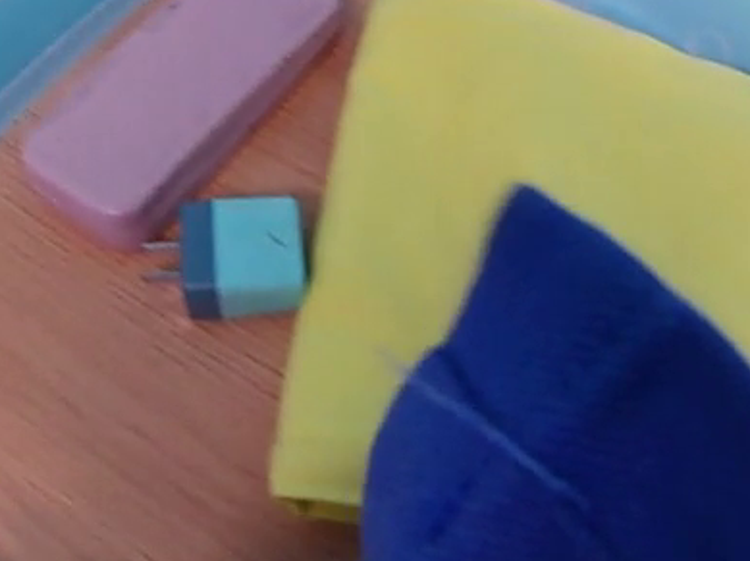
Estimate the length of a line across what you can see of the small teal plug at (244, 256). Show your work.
Physical size: about 4.7 cm
Opposite edges: (178, 263), (302, 251)
Apparent size = sqrt((302 - 178)^2 + (263 - 251)^2) = 125 px
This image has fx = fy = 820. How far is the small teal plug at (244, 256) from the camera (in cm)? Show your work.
Depth = focal length * physical size / apparent size = 820 * 4.7 / 125 = 30.8 cm
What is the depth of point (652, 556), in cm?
7.5
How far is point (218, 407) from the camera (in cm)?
28.9
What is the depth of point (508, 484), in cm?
7.9
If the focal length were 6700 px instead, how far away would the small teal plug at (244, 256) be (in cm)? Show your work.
Depth = focal length * physical size / apparent size = 6700 * 4.7 / 125 = 251.9 cm
